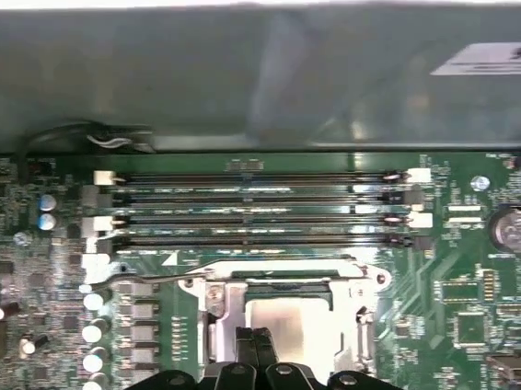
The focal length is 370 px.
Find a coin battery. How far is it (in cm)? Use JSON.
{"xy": [511, 229], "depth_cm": 17.5}
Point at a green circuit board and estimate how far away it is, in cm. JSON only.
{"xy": [451, 271], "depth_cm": 18.0}
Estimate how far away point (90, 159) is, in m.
0.181
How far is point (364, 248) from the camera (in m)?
0.179
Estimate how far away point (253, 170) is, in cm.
18.0
